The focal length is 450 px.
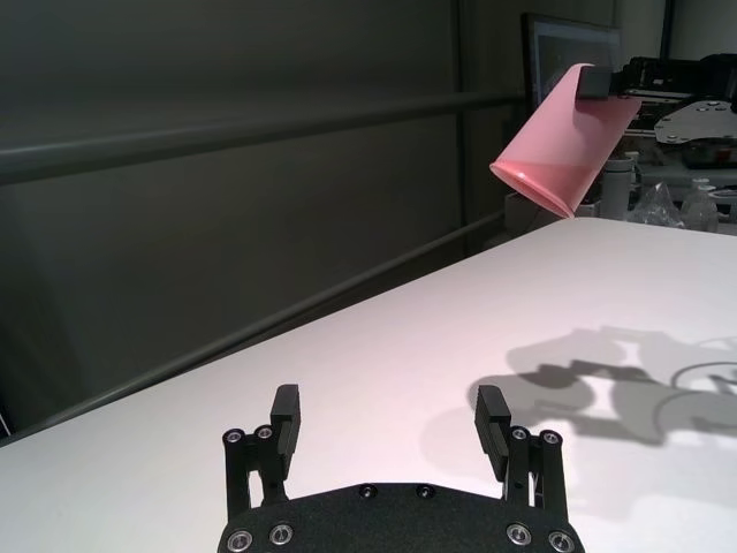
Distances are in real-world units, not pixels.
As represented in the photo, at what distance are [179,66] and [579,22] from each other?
3.277ft

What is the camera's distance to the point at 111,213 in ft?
2.61

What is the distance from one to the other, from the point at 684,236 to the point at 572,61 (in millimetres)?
656

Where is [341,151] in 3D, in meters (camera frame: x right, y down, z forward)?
(-0.060, -0.317, 1.151)

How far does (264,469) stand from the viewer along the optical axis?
14.4cm

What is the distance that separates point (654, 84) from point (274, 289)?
0.92m

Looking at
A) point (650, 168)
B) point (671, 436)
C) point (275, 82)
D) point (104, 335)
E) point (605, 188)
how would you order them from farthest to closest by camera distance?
point (650, 168) > point (605, 188) > point (275, 82) > point (104, 335) > point (671, 436)

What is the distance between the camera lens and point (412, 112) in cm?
99.4

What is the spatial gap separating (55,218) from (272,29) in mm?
573

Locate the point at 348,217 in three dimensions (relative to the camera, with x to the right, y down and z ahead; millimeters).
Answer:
(-44, -157, 1210)

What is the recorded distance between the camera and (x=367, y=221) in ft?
4.16

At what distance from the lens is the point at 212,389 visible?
1.448ft

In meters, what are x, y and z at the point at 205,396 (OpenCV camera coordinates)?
(-0.153, 0.116, 0.432)

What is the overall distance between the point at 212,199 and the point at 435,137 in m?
0.77

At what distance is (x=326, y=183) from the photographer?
1135 millimetres

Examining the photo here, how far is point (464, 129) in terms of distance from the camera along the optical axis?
4.873ft

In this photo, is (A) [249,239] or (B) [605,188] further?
(B) [605,188]

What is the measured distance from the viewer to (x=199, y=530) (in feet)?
0.95

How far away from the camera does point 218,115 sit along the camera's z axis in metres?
0.91

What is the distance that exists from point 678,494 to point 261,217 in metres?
0.90

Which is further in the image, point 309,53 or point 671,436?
point 309,53

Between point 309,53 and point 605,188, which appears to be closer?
point 309,53

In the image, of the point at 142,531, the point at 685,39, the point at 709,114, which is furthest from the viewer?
the point at 685,39
